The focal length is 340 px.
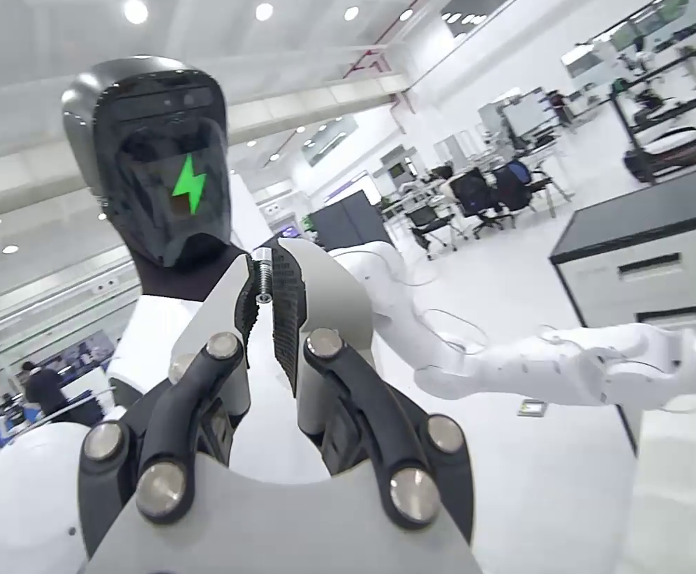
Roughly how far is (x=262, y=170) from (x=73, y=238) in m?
3.505

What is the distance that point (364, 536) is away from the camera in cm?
5.6

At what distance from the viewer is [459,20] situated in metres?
5.151

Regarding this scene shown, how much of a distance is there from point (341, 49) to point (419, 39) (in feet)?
4.583

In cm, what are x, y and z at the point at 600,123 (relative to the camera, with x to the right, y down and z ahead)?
(272.8, -177.2, 376.4)

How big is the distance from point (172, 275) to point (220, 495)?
1.243ft

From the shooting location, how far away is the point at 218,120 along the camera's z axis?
0.343m

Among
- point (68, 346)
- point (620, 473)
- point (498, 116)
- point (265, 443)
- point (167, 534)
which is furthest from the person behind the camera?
point (68, 346)

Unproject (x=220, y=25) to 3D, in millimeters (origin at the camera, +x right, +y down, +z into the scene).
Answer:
(-1574, -3265, 3656)

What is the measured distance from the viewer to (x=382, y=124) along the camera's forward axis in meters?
6.048

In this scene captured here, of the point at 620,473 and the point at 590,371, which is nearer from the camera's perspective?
the point at 590,371

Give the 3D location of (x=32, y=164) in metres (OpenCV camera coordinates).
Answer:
(-3.770, -1.454, 3.259)

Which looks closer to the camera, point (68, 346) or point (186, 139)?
point (186, 139)

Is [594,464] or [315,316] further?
[594,464]

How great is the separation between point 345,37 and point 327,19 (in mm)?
697

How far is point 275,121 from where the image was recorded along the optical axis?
5.185 metres

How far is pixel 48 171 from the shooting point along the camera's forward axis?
332.4 centimetres

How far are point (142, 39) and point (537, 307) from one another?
4663mm

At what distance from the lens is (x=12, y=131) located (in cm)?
312.3

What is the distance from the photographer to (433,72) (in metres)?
5.384

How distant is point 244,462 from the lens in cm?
29.4

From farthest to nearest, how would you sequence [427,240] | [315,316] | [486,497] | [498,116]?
[498,116] > [427,240] > [486,497] > [315,316]

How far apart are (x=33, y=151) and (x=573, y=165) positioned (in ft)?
20.477
